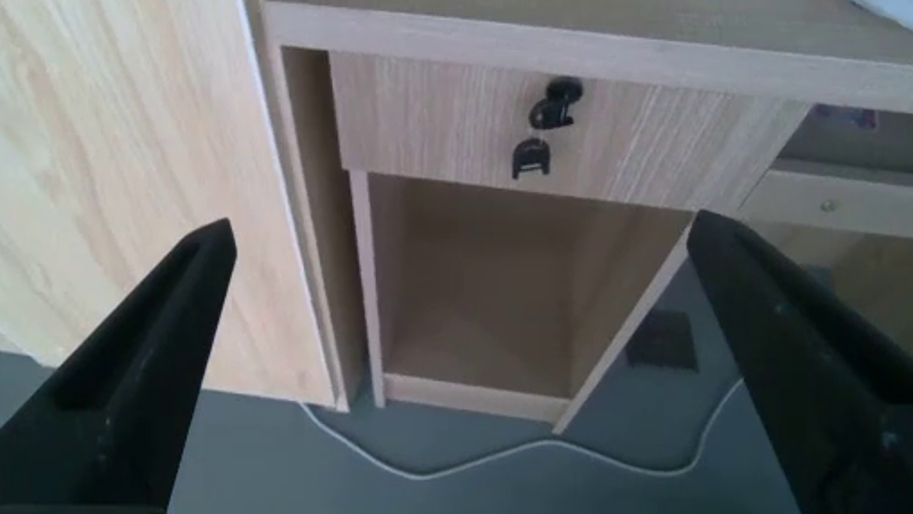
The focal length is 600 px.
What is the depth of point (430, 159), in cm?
44.6
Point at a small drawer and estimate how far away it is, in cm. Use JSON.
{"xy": [662, 148], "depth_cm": 40.6}
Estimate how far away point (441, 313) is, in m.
0.907
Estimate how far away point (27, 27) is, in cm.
38.3
